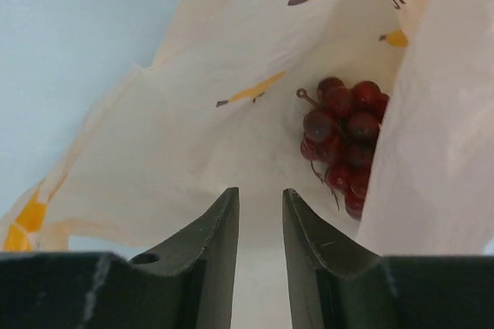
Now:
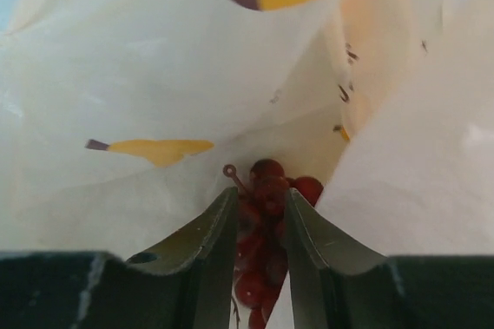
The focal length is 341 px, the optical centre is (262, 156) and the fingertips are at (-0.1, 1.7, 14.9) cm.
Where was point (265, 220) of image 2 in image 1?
[337, 122]
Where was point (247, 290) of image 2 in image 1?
[337, 176]
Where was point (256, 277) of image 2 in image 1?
[341, 166]
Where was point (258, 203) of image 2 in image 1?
[329, 110]
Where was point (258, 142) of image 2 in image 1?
[320, 61]
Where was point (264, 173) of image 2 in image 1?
[328, 87]
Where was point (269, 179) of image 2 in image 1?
[333, 91]
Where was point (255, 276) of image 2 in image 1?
[340, 166]
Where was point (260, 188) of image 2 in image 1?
[327, 100]
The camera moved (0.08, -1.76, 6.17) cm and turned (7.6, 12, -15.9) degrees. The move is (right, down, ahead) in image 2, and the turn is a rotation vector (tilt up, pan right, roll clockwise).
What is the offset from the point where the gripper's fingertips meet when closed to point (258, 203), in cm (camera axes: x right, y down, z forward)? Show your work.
In image 1: (329, 110)
Lens distortion: small
Corrected for the turn = (329, 110) rotated by (-7.6, -12, 15.9) degrees = (261, 165)
Parallax in y = 165 − 203 = -38 px
Pixels from centre = 165 − 156 = 9 px
Depth = (focal length × move down − pixels from centre × move ahead) ÷ parallax = (341 × (-1.76) − 9 × 6.17) ÷ (-38) = (-600.16 − 55.53) ÷ (-38) = -655.69 ÷ (-38) = 17.3 cm
Right of the camera = (x − centre x) × depth ÷ focal length = (258 − 262) × 17.3 ÷ 341 = -0.2 cm
Down from the camera = (y − centre y) × depth ÷ focal length = (203 − 156) × 17.3 ÷ 341 = 2.4 cm
From the fingertips = (right, down, depth) − fingertips = (-0.2, 2.4, 17.3) − (-0.1, 1.7, 14.9) = (-0.1, 0.7, 2.4) cm
Would the fingertips close on that exact spot? no
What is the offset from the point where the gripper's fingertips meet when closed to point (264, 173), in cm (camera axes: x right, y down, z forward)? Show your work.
In image 1: (328, 87)
Lens distortion: small
Corrected for the turn = (328, 87) rotated by (-7.6, -12, 15.9) degrees = (266, 144)
Parallax in y = 144 − 173 = -29 px
Pixels from centre = 144 − 156 = -12 px
Depth = (focal length × move down − pixels from centre × move ahead) ÷ parallax = (341 × (-1.76) − (-12) × 6.17) ÷ (-29) = (-600.16 − (-74.04)) ÷ (-29) = -526.12 ÷ (-29) = 18.1 cm
Right of the camera = (x − centre x) × depth ÷ focal length = (264 − 262) × 18.1 ÷ 341 = 0.1 cm
Down from the camera = (y − centre y) × depth ÷ focal length = (173 − 156) × 18.1 ÷ 341 = 0.9 cm
From the fingertips = (right, down, depth) − fingertips = (0.1, 0.9, 18.1) − (-0.1, 1.7, 14.9) = (0.2, -0.8, 3.2) cm
Would the fingertips close on that exact spot? no
